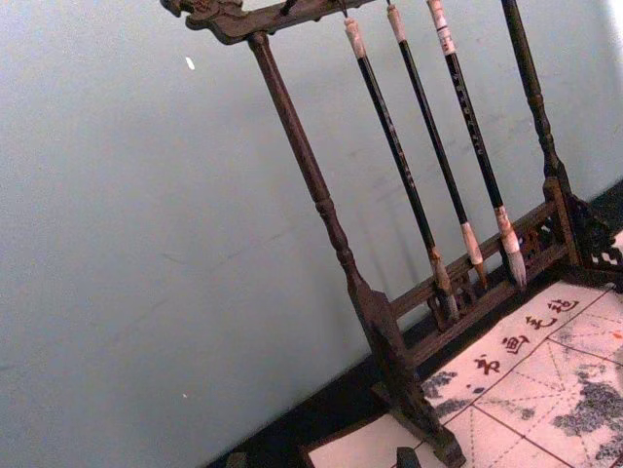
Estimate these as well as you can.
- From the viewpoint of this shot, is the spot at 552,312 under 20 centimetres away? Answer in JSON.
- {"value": false}
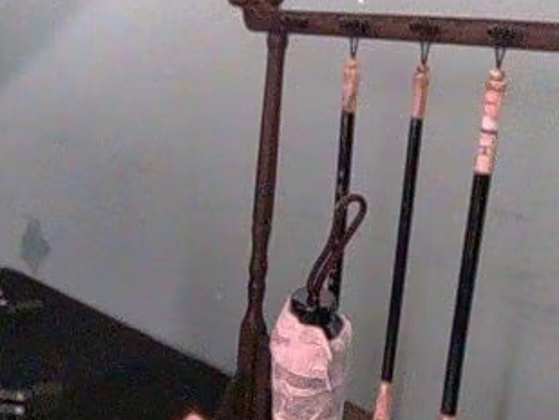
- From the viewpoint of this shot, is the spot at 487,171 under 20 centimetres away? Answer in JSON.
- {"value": false}
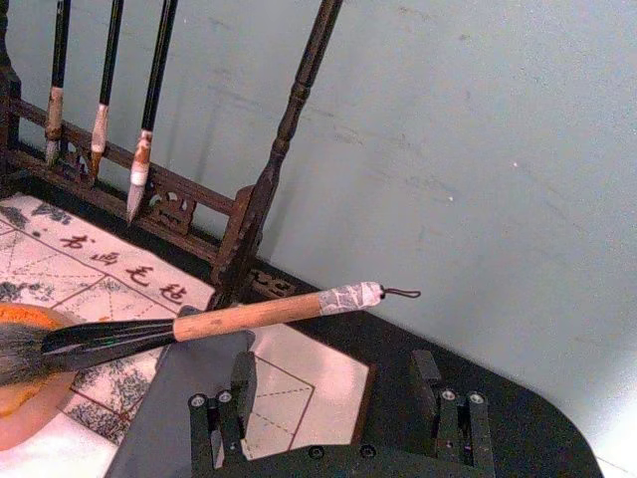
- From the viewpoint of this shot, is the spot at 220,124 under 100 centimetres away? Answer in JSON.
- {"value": true}
